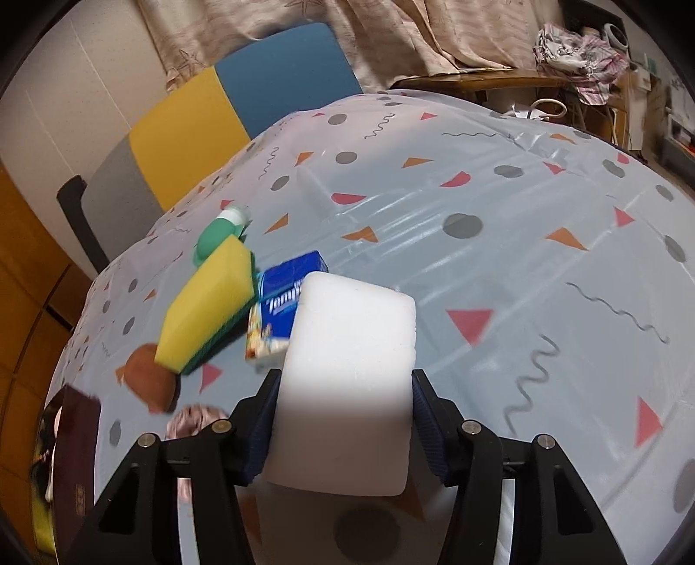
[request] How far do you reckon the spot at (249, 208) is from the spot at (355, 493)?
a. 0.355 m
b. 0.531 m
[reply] a
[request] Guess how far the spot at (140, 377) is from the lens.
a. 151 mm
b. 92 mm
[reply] a
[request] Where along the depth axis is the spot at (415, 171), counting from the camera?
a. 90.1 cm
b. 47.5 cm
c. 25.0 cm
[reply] c
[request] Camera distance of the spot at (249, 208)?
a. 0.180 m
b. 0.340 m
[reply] b
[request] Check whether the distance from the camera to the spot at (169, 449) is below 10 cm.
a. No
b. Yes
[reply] b
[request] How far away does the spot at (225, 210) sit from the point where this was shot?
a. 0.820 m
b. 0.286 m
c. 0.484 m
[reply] b
